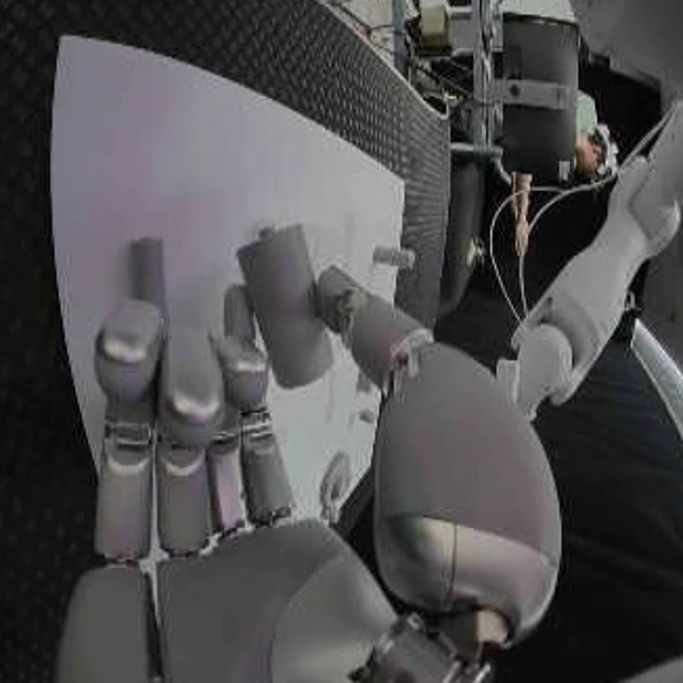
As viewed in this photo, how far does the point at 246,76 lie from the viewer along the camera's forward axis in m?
0.132

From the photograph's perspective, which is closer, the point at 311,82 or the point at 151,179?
the point at 151,179

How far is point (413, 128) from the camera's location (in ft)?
1.222

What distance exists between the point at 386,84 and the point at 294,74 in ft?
0.574

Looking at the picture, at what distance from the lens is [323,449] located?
30.1 cm

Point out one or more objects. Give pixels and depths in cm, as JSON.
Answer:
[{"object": "board", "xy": [160, 151], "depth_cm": 10.0}]

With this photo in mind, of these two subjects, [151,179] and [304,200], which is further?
[304,200]

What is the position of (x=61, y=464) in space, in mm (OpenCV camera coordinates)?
(-125, 44, 82)

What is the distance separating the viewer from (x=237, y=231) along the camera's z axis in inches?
5.87

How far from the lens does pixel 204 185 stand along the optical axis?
0.408ft

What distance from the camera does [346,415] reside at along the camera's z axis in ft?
1.096

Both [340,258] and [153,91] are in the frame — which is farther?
[340,258]

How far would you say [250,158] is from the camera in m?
0.146

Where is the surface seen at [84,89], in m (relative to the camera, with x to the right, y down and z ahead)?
(-0.096, -0.083, 0.064)

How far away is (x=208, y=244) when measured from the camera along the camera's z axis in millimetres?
134

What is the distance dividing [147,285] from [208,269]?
0.136 feet

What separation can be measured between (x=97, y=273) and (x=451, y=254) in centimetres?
151.1

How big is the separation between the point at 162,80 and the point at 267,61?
2.97 inches
